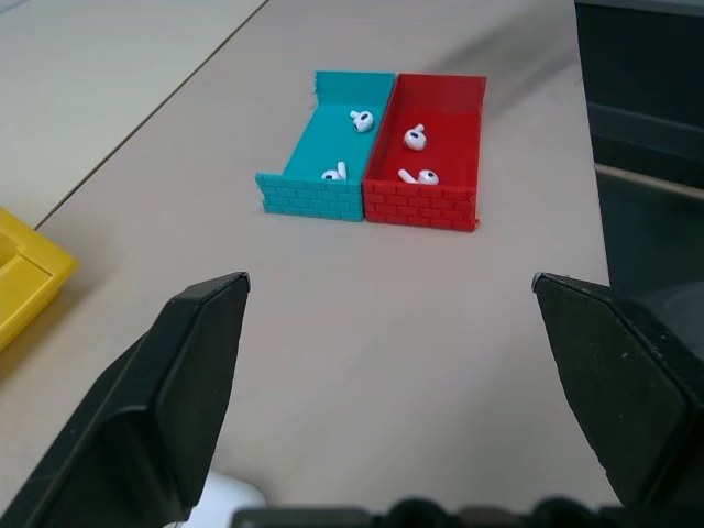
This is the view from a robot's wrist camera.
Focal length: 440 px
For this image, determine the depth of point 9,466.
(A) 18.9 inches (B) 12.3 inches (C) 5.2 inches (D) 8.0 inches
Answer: (D) 8.0 inches
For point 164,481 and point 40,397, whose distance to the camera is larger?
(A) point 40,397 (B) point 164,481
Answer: (A) point 40,397
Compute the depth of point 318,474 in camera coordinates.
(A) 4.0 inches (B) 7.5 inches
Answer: (B) 7.5 inches
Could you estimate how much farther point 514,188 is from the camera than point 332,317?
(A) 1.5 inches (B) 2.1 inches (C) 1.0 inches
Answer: (B) 2.1 inches
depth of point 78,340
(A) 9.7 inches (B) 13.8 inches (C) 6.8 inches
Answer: (A) 9.7 inches
